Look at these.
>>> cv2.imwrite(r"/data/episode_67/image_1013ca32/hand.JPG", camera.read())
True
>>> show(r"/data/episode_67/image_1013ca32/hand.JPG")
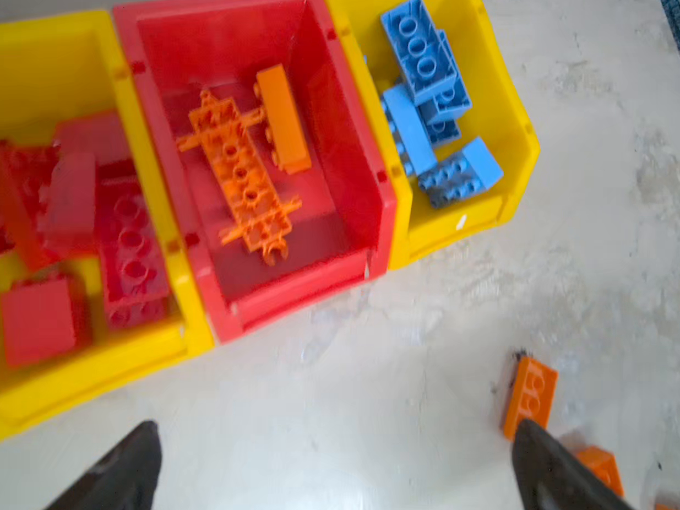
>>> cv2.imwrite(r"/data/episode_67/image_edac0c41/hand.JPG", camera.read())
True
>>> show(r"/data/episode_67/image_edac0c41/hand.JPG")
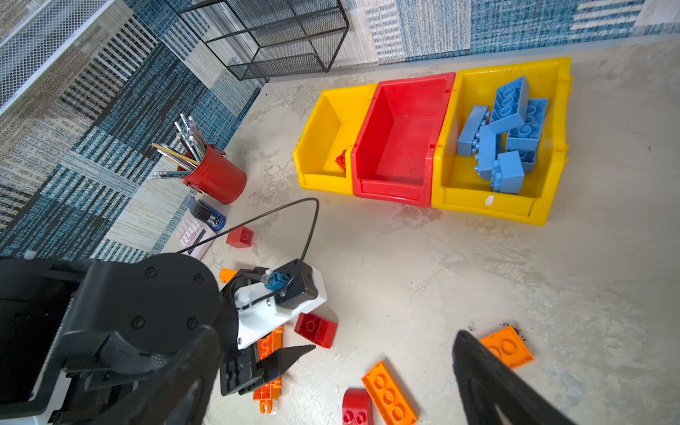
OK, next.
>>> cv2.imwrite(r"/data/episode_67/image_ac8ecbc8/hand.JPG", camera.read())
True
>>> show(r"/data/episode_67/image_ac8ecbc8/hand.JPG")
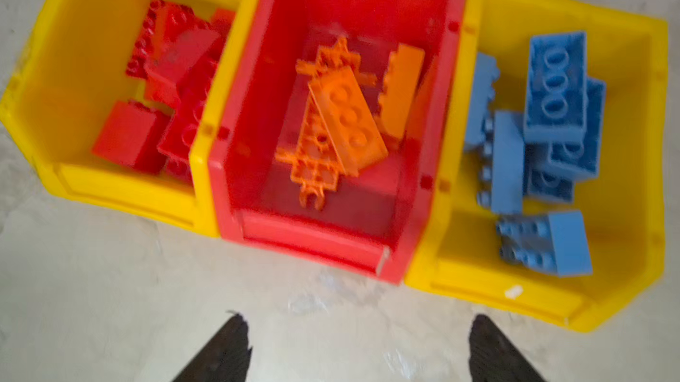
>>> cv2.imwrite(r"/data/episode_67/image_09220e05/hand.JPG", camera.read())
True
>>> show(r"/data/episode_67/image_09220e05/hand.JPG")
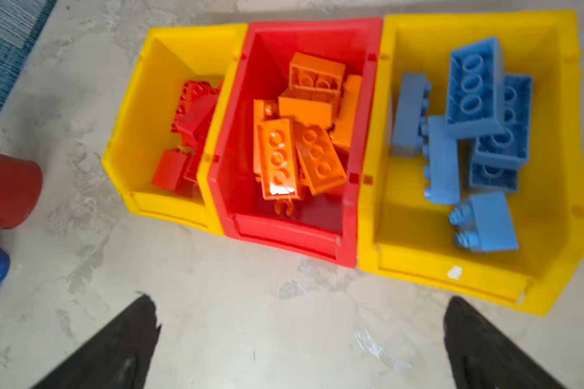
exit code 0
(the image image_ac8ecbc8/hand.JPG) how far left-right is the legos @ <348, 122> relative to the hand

left 9mm

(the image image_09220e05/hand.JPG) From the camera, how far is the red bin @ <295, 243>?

248mm

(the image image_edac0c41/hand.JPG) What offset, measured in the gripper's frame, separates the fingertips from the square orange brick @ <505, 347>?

right 178mm, down 145mm and forward 103mm

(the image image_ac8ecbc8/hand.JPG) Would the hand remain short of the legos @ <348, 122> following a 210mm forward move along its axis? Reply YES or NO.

NO

